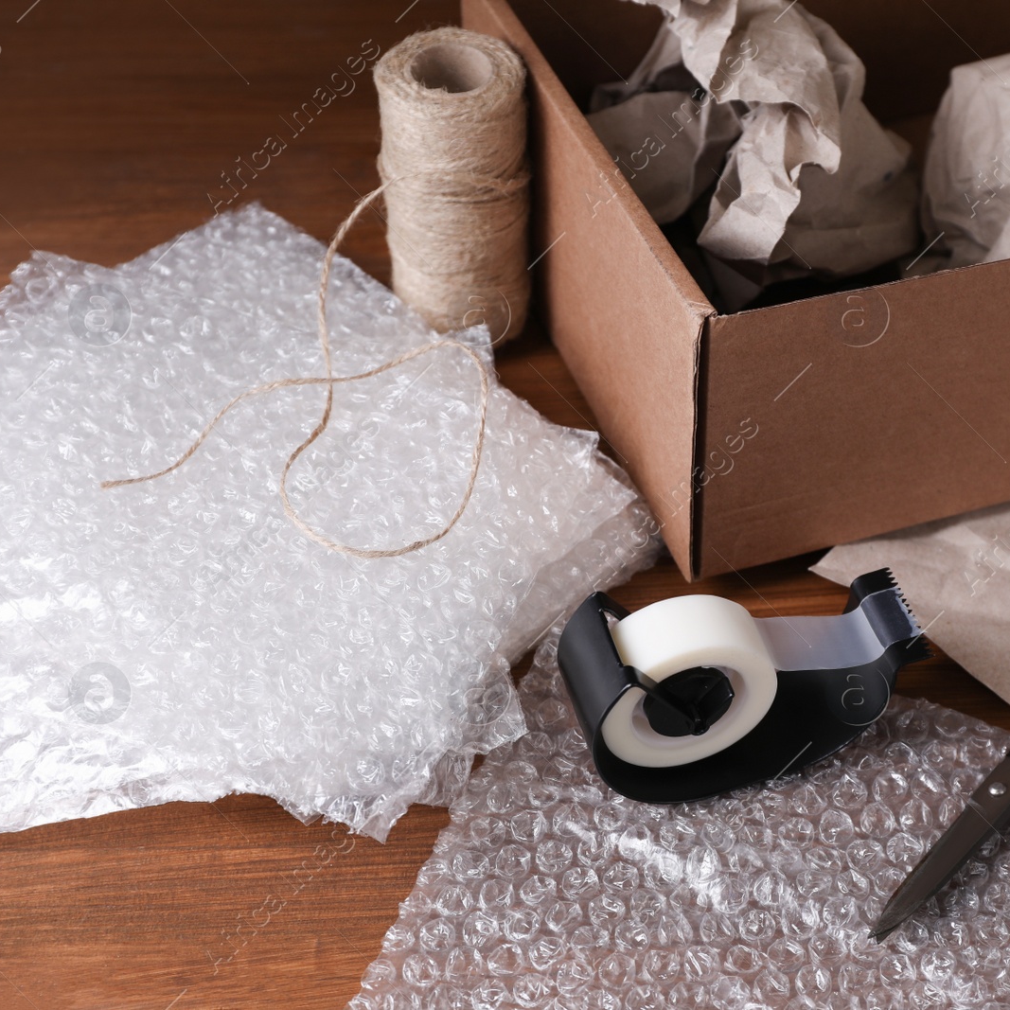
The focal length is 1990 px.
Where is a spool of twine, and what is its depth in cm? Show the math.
Pixel: (456, 179)
Edge pixels: (441, 27), (469, 325)
Apparent size = sqrt((469 - 441)^2 + (325 - 27)^2) = 299 px
True size ≈ 11.4 cm
Depth = focal length * true size / apparent size = 1990 * 11.4 / 299 = 75.9 cm
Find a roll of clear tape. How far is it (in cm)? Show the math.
Pixel: (680, 651)
Edge pixels: (625, 759), (743, 608)
Apparent size = sqrt((743 - 625)^2 + (759 - 608)^2) = 192 px
True size ≈ 6.2 cm
Depth = focal length * true size / apparent size = 1990 * 6.2 / 192 = 64.3 cm
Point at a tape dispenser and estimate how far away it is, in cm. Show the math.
Pixel: (728, 686)
Edge pixels: (576, 711), (928, 653)
Apparent size = sqrt((928 - 576)^2 + (711 - 653)^2) = 357 px
True size ≈ 11.7 cm
Depth = focal length * true size / apparent size = 1990 * 11.7 / 357 = 65.2 cm
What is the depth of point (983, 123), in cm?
78.8
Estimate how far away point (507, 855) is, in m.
0.654
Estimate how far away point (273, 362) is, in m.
0.768
